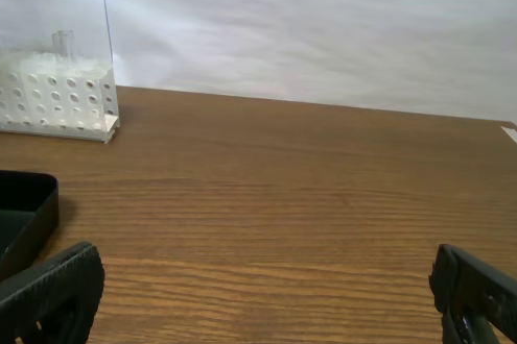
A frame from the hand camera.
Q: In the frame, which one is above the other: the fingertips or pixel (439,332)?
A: The fingertips appear above pixel (439,332) in the frame.
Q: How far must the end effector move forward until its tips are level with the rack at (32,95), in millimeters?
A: About 303 millimeters.
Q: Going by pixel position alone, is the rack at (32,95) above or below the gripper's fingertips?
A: In the photo, the rack at (32,95) is above the gripper's fingertips.
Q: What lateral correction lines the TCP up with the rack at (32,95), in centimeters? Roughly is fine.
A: That's 31 centimeters left.
